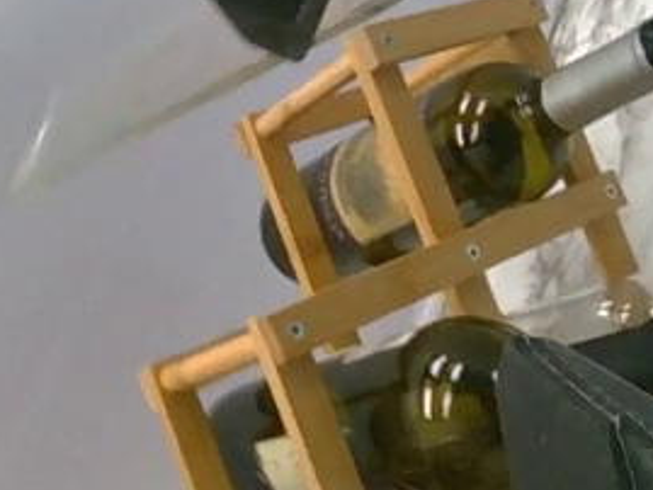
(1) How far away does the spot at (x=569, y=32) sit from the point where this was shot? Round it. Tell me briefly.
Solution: In camera coordinates, the spot at (x=569, y=32) has a depth of 33 in.
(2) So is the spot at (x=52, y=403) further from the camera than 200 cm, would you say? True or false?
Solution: False.
